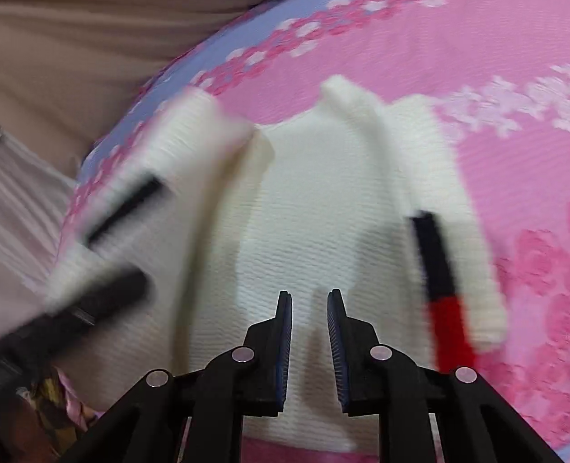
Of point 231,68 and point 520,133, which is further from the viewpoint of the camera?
point 231,68

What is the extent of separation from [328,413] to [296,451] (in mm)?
41

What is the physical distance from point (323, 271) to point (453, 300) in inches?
3.33

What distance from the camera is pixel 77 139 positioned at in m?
0.749

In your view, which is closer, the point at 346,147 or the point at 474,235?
the point at 474,235

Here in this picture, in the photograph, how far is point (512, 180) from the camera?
14.0cm

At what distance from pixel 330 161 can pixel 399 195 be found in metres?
0.064

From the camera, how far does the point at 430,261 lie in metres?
0.147

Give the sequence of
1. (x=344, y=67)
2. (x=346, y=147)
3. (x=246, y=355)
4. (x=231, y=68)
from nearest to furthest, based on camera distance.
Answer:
(x=246, y=355) < (x=346, y=147) < (x=344, y=67) < (x=231, y=68)

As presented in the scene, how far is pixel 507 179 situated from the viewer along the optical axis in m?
0.143

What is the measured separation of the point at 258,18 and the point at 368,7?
0.281 meters

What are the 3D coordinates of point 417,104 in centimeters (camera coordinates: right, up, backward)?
(10.8, 10.6, -19.5)

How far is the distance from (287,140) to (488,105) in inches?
7.06

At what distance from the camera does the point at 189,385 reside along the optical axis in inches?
2.80

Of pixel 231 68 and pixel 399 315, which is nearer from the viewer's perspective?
pixel 399 315

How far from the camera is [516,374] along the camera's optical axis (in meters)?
0.102

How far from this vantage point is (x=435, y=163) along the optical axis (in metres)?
0.171

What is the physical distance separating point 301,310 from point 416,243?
85 millimetres

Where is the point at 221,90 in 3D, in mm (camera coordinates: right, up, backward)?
(-105, 225, -397)

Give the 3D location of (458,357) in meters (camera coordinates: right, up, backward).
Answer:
(0.094, -0.070, -0.120)

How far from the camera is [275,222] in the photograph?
0.210 m

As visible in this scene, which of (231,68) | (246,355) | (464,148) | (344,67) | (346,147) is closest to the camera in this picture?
(246,355)

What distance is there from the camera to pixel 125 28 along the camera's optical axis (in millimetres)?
474
